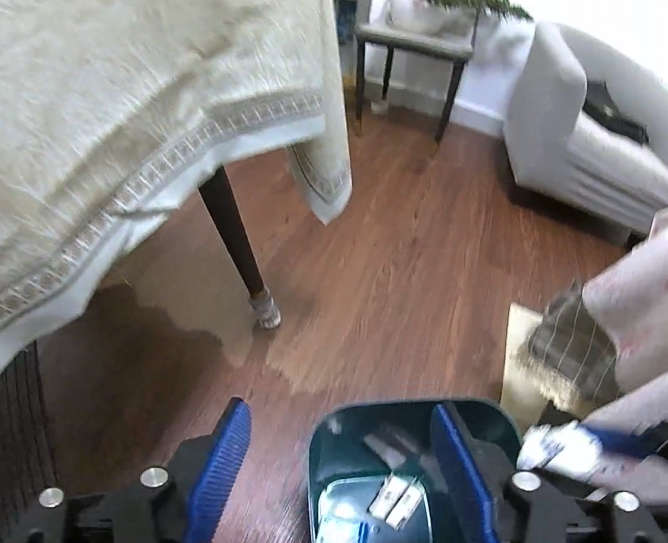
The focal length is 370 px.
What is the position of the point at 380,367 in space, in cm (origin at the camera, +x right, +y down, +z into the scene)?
(8.9, 18.4, 69.0)

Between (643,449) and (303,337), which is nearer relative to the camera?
(643,449)

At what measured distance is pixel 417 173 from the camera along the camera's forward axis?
47.14 inches

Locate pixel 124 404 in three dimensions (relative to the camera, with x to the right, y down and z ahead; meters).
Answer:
(-0.398, 0.240, 0.585)

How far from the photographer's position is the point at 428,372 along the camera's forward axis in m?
0.69

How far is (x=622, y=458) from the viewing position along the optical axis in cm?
14.3

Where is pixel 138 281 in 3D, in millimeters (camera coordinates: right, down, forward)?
(-460, 15, 791)

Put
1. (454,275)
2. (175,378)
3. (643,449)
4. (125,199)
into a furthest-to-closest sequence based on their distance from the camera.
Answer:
(454,275)
(175,378)
(125,199)
(643,449)

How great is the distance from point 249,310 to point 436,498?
51.6 centimetres

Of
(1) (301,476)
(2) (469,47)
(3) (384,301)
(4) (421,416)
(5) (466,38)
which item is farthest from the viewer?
(5) (466,38)

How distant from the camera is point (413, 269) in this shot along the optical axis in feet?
2.88

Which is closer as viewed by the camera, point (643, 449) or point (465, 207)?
point (643, 449)

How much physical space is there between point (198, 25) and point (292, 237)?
0.72 m

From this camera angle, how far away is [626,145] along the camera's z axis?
864 millimetres

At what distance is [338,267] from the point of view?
86.6cm

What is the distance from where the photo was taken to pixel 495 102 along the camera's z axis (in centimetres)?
145.4

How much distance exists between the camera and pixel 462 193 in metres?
1.14

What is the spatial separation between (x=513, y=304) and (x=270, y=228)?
2.094 ft

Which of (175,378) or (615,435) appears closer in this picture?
(615,435)

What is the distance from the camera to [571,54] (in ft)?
2.60

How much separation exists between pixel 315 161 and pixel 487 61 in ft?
4.52

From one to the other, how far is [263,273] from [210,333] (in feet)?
0.63

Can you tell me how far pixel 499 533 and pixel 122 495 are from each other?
0.271 feet
